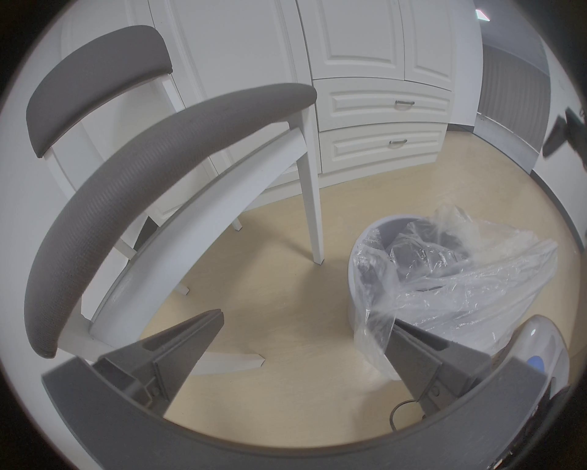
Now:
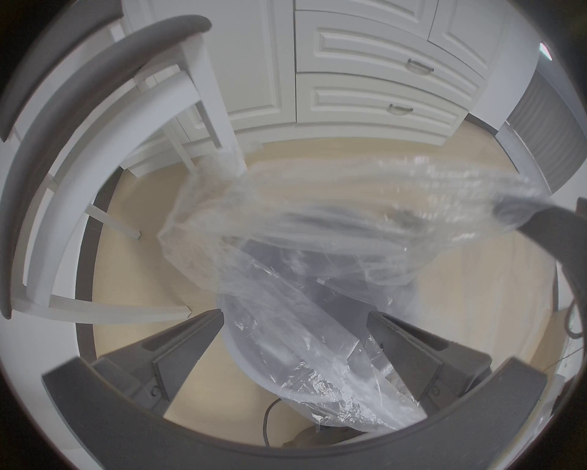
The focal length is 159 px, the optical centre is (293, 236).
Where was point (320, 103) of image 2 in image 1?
[338, 154]
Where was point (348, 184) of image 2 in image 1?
[378, 214]
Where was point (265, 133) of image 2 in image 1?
[297, 186]
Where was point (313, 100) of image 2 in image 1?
[333, 152]
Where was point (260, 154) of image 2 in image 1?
[296, 205]
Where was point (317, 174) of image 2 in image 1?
[351, 212]
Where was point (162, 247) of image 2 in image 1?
[217, 299]
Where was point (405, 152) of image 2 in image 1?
[410, 177]
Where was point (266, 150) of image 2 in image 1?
[300, 201]
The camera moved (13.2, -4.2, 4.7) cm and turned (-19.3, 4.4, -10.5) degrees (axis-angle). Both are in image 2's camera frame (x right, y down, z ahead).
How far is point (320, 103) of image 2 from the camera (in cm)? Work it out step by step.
Match in image 1: (338, 154)
Lens distortion: too large to triangulate
Estimated depth ≈ 42.7 cm
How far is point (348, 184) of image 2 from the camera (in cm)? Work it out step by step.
Match in image 1: (378, 214)
Lens distortion: too large to triangulate
Estimated depth ≈ 49.1 cm
